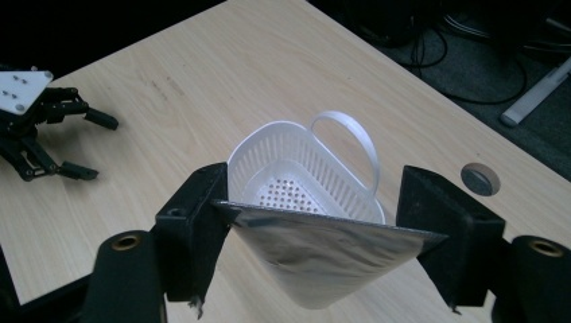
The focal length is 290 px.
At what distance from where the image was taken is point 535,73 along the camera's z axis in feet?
4.67

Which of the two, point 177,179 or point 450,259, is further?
point 177,179

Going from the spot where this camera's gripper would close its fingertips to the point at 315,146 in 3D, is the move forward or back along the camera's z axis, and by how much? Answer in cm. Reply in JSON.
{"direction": "forward", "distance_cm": 19.3}

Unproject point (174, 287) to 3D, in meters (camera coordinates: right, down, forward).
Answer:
(-0.027, 0.031, 0.072)

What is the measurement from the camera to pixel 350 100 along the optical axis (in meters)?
0.46

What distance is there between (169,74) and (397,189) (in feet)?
1.32

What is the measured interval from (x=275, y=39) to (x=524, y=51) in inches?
63.57

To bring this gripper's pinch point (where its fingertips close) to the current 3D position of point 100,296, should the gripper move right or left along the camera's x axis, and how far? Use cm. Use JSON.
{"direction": "left", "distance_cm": 4.1}

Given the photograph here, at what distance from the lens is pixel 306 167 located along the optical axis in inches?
14.07

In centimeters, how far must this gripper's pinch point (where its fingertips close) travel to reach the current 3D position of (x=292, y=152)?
24.0

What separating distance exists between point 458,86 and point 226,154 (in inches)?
54.33

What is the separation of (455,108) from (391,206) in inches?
8.10

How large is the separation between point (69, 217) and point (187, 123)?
194mm

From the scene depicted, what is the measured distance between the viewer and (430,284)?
1.054 ft

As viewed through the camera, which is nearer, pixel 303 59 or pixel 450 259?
pixel 450 259

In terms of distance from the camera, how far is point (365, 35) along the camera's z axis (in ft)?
5.02

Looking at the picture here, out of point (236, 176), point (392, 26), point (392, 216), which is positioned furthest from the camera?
point (392, 26)

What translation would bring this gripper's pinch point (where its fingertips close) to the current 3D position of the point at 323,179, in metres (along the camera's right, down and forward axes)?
(0.035, 0.014, 0.222)

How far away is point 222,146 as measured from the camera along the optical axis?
417mm

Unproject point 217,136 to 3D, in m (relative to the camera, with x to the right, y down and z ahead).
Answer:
(-0.098, -0.036, 0.426)

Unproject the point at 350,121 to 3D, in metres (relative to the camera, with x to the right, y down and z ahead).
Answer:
(0.053, -0.032, 0.238)

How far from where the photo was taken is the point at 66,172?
360 millimetres

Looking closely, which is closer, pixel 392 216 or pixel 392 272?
pixel 392 272

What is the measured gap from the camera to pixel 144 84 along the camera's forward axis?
0.48 meters

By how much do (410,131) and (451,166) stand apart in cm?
7.4

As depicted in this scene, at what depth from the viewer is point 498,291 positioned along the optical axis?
0.07 meters

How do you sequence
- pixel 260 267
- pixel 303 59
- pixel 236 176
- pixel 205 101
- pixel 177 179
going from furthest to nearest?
pixel 303 59 → pixel 205 101 → pixel 177 179 → pixel 260 267 → pixel 236 176
